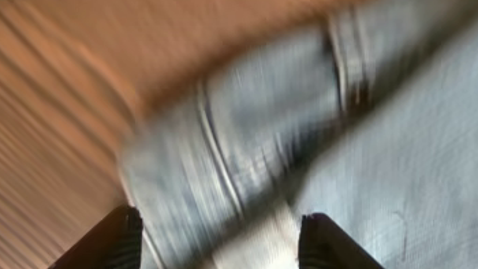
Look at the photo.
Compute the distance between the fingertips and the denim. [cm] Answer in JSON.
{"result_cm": 16}
